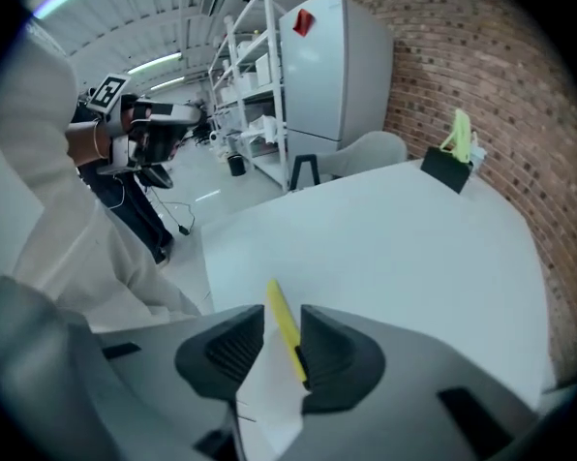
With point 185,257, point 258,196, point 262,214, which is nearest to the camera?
point 262,214

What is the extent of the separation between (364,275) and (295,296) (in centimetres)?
7.8

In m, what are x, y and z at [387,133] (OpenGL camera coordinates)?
(0.417, 0.406, -0.484)

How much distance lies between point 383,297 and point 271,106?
2.45 m

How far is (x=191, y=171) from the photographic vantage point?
233.4 centimetres

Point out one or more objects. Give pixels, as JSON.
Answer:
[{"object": "black holder", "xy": [447, 170]}]

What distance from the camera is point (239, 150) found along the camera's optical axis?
2.22 meters

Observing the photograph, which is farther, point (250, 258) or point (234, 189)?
point (234, 189)

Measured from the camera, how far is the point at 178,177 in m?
2.25

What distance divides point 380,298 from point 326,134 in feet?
2.95

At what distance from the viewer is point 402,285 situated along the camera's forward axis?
5.32 inches

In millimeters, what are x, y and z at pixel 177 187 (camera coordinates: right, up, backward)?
(-1795, 711, -1981)

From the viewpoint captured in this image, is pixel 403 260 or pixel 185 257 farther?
pixel 185 257

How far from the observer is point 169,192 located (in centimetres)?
189.7

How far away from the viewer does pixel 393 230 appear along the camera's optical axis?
18.8 centimetres

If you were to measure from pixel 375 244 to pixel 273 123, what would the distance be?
4.710 feet

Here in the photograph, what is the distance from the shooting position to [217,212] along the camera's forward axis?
146.8cm

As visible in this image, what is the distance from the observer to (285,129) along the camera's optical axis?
106.3cm
